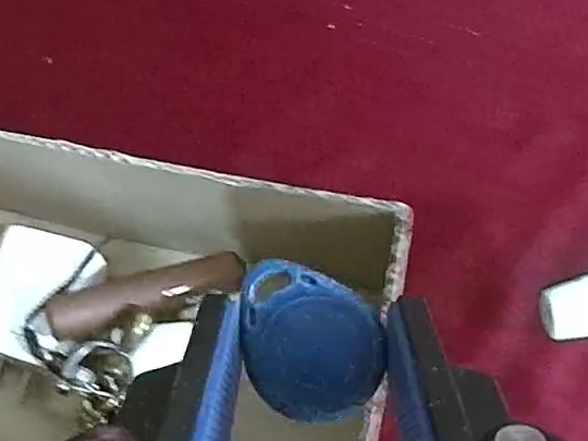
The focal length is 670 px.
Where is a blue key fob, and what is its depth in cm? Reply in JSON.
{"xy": [311, 346], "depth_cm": 11.1}
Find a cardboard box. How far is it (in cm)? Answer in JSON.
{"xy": [121, 183], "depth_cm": 22.3}
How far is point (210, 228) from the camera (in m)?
0.23
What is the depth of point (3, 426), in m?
0.22
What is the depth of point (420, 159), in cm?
27.9
